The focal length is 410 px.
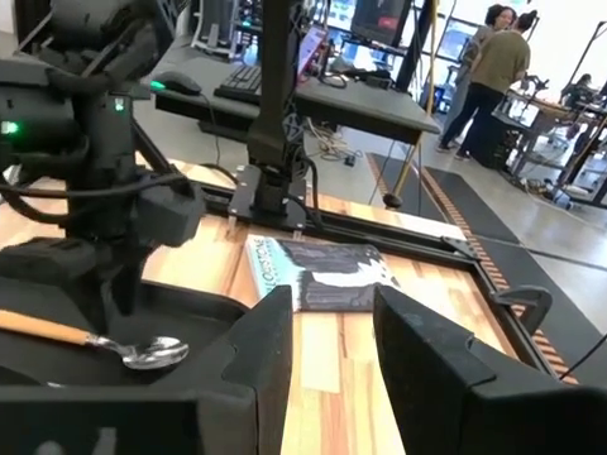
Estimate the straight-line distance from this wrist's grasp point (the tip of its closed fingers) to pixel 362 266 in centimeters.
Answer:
51.8

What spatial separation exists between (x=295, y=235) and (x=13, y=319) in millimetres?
381

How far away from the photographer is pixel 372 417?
397 millimetres

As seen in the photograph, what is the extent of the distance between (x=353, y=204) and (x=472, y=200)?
298.5 centimetres

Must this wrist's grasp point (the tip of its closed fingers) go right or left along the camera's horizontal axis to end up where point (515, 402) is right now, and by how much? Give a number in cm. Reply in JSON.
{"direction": "right", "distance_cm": 1.8}

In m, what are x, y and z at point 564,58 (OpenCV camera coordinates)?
(2.756, -1.781, 4.321)

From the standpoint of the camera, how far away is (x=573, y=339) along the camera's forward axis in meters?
2.067

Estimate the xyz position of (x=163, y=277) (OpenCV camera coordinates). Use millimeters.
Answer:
(-171, 61, 498)

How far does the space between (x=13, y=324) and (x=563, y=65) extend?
17.404 feet

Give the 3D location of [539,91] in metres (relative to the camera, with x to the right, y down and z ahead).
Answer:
(2.428, -1.399, 4.218)

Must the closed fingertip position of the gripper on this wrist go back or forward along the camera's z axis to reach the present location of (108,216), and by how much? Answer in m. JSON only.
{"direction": "forward", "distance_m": 0.206}

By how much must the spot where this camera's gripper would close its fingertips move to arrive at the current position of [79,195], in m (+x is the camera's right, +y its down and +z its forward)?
(-0.166, -0.042, 0.174)

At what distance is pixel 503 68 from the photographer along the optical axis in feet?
12.816

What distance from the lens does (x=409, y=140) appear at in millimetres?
1030

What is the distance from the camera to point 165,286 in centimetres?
45.0

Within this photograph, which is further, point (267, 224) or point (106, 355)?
point (267, 224)

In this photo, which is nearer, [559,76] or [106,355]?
[106,355]

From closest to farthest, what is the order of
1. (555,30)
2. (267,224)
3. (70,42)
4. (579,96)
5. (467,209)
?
(70,42)
(267,224)
(467,209)
(579,96)
(555,30)

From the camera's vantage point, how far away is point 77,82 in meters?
0.278

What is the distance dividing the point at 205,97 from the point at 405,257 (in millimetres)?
633

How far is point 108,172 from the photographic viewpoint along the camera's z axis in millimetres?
316

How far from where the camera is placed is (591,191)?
13.219ft

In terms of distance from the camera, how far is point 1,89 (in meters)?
0.250

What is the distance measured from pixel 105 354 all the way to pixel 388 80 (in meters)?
1.260

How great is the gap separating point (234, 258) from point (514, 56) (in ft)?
13.786

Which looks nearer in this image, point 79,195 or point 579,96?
point 79,195

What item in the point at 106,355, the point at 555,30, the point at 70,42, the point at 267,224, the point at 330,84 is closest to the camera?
the point at 70,42
